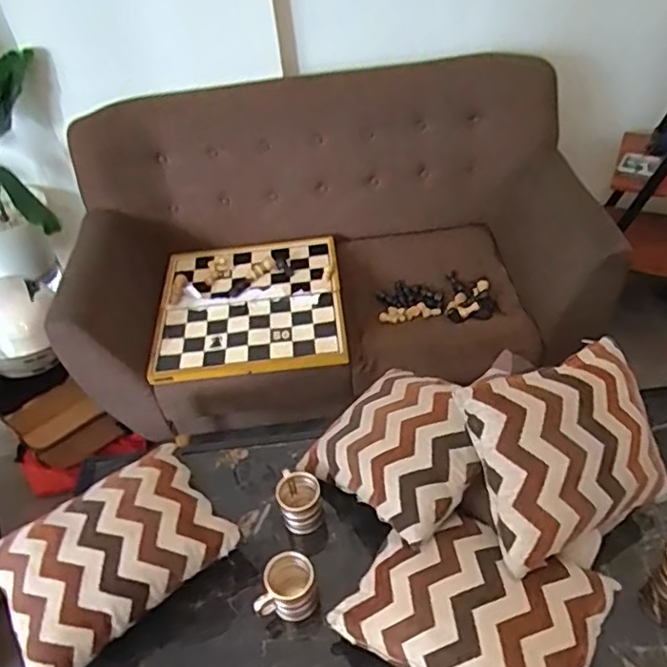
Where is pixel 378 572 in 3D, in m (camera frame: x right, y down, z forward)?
(0.069, 0.362, 0.893)

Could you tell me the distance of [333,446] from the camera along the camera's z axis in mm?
1067

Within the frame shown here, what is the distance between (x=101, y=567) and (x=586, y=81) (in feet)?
6.38

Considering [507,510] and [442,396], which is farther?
[442,396]

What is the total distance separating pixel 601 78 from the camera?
1883mm

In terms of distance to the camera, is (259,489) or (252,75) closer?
(259,489)

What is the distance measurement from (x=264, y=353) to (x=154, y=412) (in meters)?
0.34

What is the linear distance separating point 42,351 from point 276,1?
1.08 m

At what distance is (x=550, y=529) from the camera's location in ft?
2.69

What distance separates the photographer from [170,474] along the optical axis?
40.78 inches

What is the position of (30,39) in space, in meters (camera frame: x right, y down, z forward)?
(-0.933, -0.904, 1.809)

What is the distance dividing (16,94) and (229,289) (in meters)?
0.78

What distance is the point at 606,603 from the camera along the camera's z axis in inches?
32.80

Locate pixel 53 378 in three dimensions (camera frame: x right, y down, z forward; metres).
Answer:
(-0.793, 0.128, 1.669)

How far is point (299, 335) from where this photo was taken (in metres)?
1.52

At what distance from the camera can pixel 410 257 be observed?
1748 mm

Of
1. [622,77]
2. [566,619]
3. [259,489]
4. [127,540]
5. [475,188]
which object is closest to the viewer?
[566,619]

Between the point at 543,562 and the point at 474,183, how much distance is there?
1.12 m

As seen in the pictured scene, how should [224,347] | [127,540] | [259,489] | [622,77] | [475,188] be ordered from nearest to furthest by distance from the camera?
[127,540] < [259,489] < [224,347] < [475,188] < [622,77]

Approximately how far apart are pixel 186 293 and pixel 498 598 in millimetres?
1172

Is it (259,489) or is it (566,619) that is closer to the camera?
(566,619)

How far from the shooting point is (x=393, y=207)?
173.0 cm

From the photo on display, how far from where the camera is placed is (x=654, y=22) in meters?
1.74
